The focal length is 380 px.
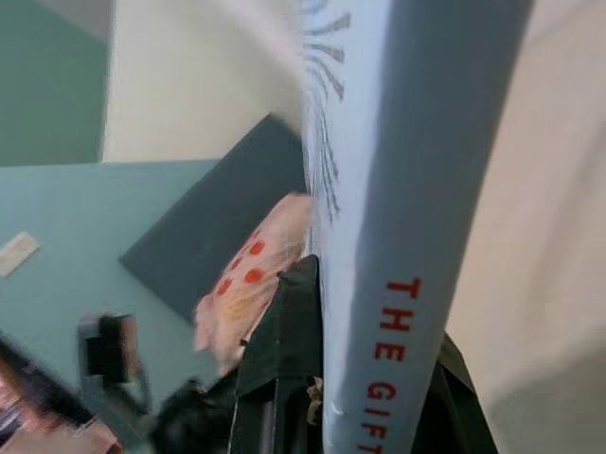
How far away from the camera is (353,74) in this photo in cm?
6.0

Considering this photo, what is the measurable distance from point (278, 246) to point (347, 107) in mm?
1093

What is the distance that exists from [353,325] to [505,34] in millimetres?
46

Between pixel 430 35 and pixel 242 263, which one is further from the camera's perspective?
pixel 242 263

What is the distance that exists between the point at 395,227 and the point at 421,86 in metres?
0.020

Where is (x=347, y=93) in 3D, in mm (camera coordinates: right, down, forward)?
(7, -21, 62)

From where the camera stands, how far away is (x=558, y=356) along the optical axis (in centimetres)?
21.3

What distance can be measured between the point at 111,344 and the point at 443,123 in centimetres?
23.6

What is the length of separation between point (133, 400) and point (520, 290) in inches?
10.48

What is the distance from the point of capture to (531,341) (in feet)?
0.769

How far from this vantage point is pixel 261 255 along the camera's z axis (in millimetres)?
1137

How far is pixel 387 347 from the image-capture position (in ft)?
0.203

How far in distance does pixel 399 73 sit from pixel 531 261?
0.287 m

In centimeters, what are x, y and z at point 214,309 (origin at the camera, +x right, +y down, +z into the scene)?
(-25.7, 25.3, 110.0)

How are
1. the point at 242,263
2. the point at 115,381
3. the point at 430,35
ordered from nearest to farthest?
the point at 430,35
the point at 115,381
the point at 242,263

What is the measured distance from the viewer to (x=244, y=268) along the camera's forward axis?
113.6 centimetres

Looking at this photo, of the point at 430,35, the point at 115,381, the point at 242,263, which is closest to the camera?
the point at 430,35

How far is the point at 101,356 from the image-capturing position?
8.85 inches

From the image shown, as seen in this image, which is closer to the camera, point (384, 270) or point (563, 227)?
point (384, 270)

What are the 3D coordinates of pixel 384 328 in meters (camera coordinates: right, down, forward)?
(0.013, 0.017, 0.061)

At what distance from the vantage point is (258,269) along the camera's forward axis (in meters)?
1.117

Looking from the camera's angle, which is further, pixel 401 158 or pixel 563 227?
pixel 563 227

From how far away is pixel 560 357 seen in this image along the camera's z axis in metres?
0.212
